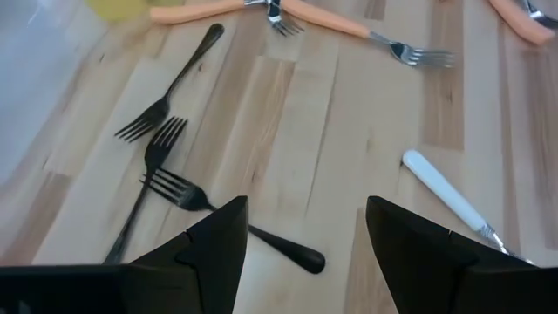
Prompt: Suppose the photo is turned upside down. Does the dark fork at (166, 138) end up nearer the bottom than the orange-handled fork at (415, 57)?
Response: no

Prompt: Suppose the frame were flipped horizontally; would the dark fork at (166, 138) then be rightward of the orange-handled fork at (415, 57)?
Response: yes

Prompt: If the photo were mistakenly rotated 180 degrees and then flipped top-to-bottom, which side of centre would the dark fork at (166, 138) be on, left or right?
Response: right

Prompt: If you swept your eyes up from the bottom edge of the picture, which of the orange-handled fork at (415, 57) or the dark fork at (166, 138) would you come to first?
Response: the dark fork

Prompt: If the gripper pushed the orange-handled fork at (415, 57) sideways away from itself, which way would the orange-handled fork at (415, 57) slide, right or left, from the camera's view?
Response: right

